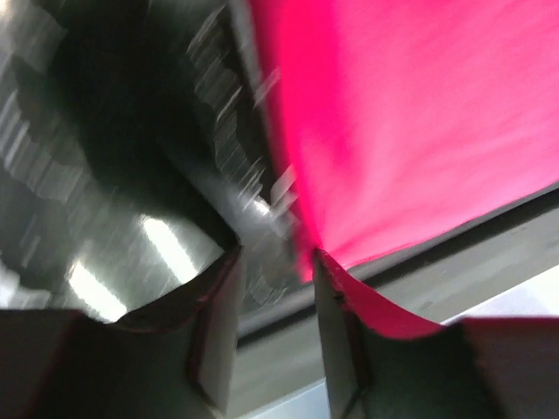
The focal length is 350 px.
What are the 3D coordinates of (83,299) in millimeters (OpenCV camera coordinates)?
(-79, 37, 140)

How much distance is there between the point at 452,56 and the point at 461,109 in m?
0.027

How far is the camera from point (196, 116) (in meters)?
0.106

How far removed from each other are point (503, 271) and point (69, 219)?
1.074 feet

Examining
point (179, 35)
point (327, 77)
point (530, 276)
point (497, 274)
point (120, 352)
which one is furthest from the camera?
point (530, 276)

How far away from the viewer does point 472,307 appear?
33.3cm

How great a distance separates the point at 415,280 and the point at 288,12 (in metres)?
0.206

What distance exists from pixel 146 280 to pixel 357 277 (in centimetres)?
13.2

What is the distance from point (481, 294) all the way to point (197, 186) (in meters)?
0.304

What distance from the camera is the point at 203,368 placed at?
77mm

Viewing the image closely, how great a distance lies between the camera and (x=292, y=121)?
11.9cm

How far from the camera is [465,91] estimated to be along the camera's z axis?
0.140m

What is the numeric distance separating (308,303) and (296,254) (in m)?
0.055

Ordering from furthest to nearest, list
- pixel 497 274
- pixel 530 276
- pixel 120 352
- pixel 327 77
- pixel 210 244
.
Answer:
pixel 530 276, pixel 497 274, pixel 210 244, pixel 327 77, pixel 120 352

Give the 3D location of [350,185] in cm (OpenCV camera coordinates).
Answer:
(3.1, -1.0, 15.1)

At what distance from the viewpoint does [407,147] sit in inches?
5.82

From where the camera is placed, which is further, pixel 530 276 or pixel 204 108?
pixel 530 276

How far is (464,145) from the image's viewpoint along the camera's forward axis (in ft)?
0.530

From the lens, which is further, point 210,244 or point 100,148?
point 210,244

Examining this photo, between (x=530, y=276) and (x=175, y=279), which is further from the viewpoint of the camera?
(x=530, y=276)

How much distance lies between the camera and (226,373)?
0.109 metres

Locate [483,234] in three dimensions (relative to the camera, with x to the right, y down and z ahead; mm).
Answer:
(146, 17, 245)

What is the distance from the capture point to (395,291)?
9.63 inches
